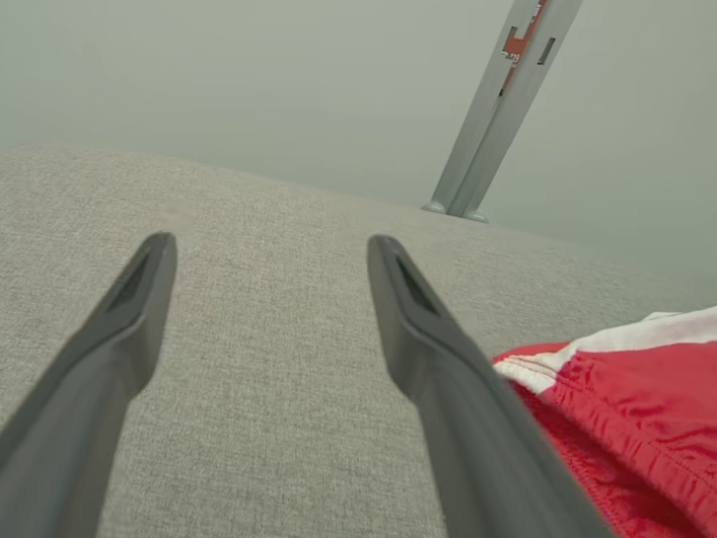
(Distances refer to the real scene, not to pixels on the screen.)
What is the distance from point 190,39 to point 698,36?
645mm

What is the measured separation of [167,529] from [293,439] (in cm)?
6.2

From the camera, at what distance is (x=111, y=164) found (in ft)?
1.178

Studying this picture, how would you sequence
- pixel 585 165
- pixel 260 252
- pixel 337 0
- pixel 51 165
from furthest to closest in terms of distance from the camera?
pixel 585 165 → pixel 337 0 → pixel 51 165 → pixel 260 252

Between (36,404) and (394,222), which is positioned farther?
(394,222)

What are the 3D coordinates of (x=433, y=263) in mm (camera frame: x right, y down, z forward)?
(51, -5, 358)

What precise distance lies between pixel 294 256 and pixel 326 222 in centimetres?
6.1

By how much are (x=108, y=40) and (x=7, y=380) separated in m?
0.570

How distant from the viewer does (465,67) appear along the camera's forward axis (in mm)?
653

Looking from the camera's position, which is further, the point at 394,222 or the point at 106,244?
the point at 394,222

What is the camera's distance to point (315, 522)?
7.42 inches

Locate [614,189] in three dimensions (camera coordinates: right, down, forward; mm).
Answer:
(367, -120, 776)

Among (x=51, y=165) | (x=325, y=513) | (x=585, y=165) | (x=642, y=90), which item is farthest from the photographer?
(x=585, y=165)

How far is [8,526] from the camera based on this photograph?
49mm

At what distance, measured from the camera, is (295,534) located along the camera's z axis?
18.3 centimetres

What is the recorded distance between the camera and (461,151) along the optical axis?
725 millimetres

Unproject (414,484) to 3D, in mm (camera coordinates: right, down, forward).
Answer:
(22, 88, 215)

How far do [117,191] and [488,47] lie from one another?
51.9 centimetres

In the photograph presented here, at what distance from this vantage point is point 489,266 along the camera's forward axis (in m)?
0.383

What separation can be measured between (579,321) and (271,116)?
0.483m

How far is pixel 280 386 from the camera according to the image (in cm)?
23.0

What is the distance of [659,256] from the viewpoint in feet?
2.784

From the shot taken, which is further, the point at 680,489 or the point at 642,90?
the point at 642,90
